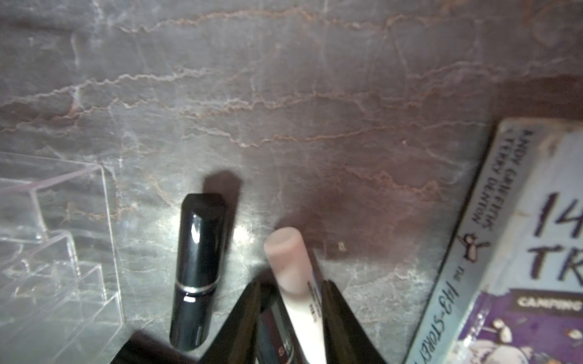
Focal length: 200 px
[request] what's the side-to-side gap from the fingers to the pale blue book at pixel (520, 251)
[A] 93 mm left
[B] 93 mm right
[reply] [B]
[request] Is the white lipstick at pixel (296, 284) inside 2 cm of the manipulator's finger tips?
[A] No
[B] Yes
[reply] [B]
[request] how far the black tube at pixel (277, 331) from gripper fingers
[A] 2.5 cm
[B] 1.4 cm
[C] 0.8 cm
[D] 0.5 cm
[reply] [A]
